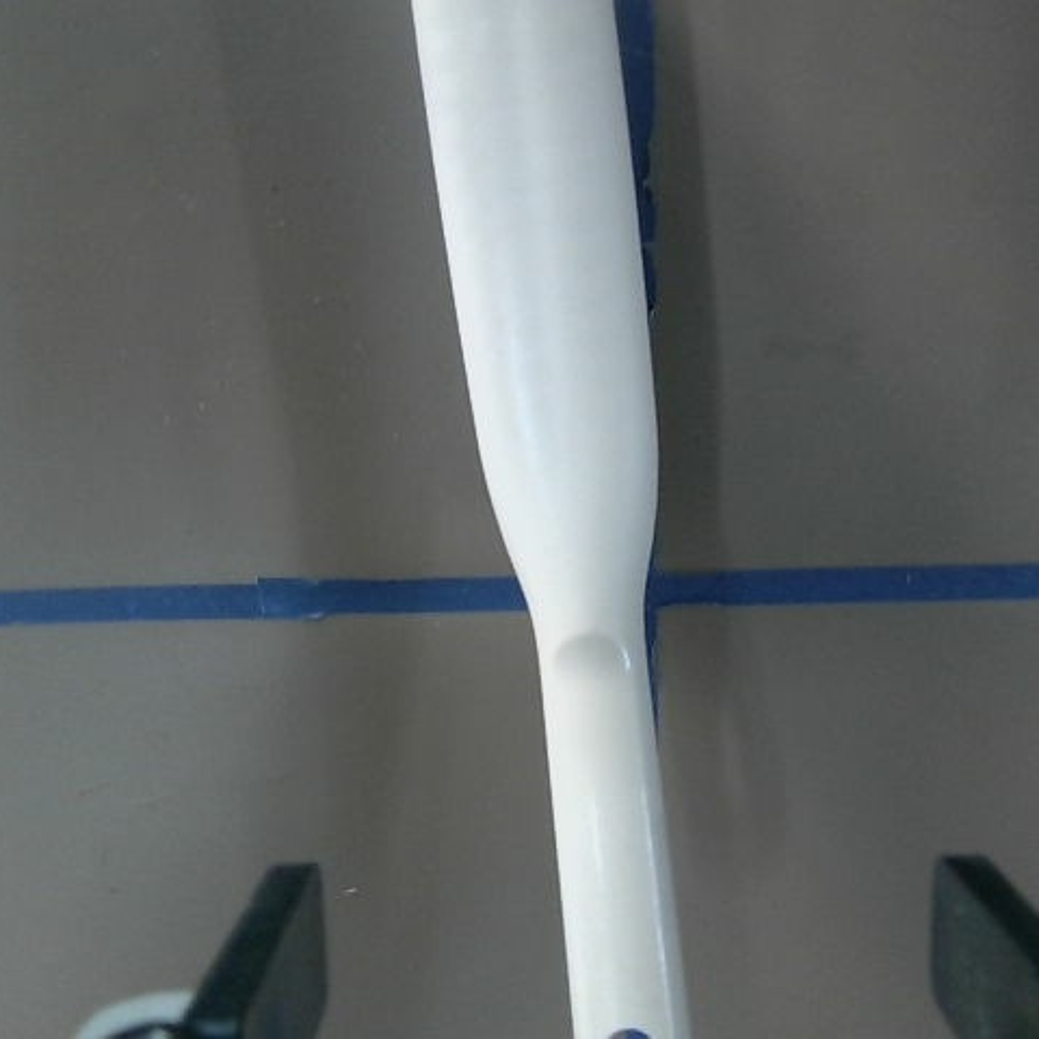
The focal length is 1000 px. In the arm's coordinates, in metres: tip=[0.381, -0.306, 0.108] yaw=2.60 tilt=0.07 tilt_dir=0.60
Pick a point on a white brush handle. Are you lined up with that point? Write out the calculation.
White brush handle: pixel (522, 74)
Spot straight below the gripper: (614, 783)
Gap right in the picture ≈ -0.017 m
Gap up in the picture ≈ 0.138 m
Picture right, in the arm's axes = (cos(yaw), sin(yaw)) = (cos(2.60), sin(2.60)) = (-0.857, 0.516)
Picture up, in the arm's axes = (-sin(yaw), cos(yaw)) = (-0.516, -0.857)
Move = gap right × picture right + gap up × picture up = -0.017 × (-0.857, 0.516) + 0.138 × (-0.516, -0.857) = (-0.057, -0.127) m
Target = tip + move = (0.381, -0.306) + (-0.057, -0.127) = (0.324, -0.433) m
Length of the move = √((-0.057)² + (-0.127)²) = 0.139 m
Lined up (within 0.02 m)? 0.139 ≥ 0.02, so no
